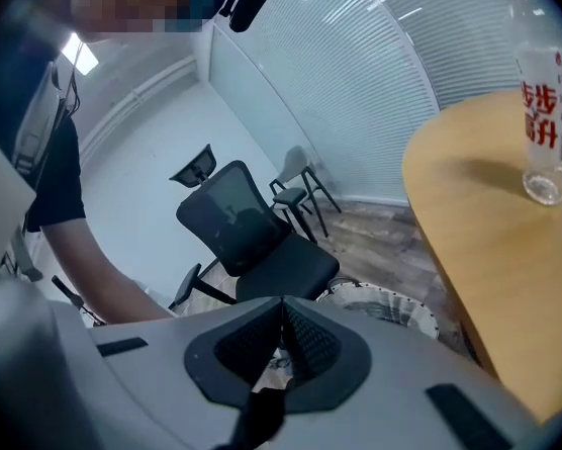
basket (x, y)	x=383, y=303
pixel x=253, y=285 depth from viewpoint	75 centimetres.
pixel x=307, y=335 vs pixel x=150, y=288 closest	Pixel x=307, y=335.
